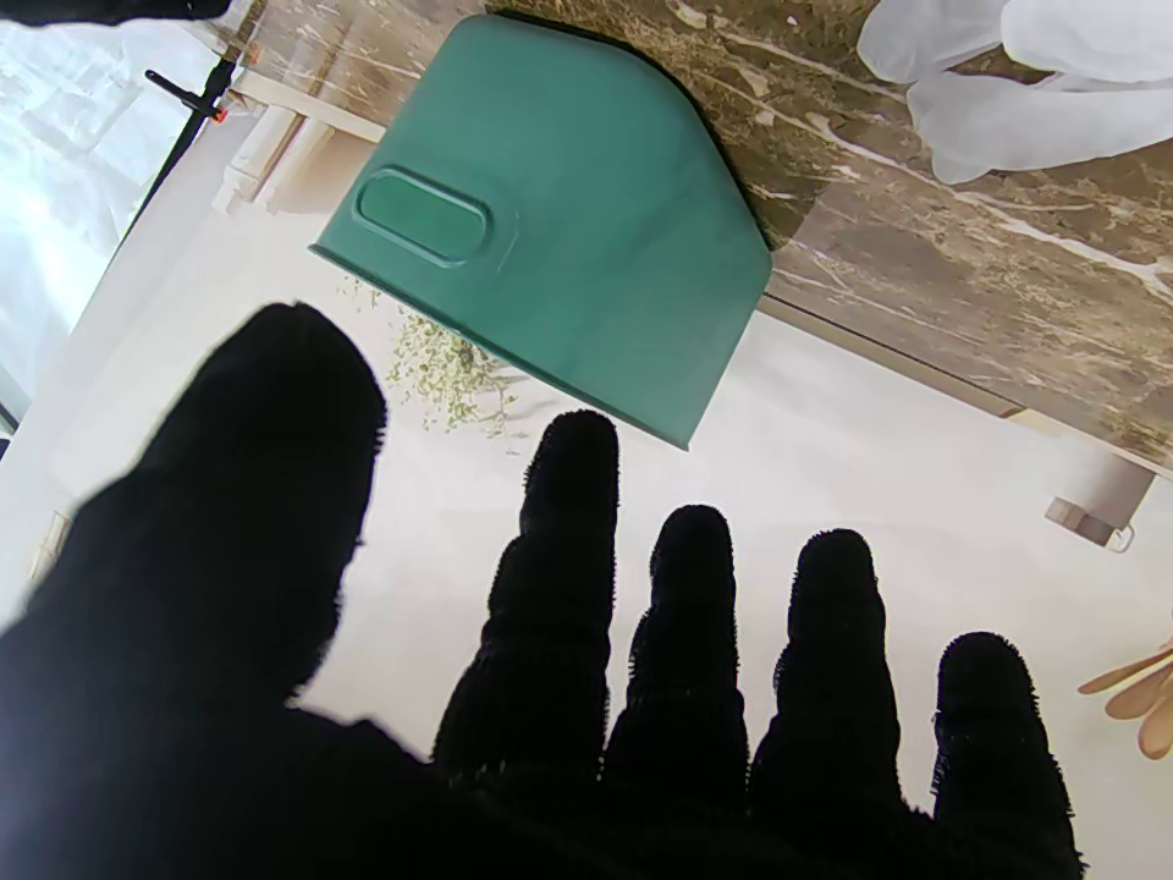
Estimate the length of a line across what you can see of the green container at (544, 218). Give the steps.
Physical size ≈ 14.3 cm
Edge pixels: (495, 354), (658, 71)
Size in pixels = √((658 − 495)² + (354 − 71)²) = 327 px
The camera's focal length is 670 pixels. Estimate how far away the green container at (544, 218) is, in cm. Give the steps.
Distance = focal length × physical size ÷ size in pixels = 670 × 14.3 ÷ 327 = 29.3 cm
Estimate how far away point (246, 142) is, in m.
0.965
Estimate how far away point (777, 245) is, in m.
0.431
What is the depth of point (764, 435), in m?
0.634
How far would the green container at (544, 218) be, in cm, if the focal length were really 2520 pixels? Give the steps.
Distance = focal length × physical size ÷ size in pixels = 2520 × 14.3 ÷ 327 = 110.2 cm
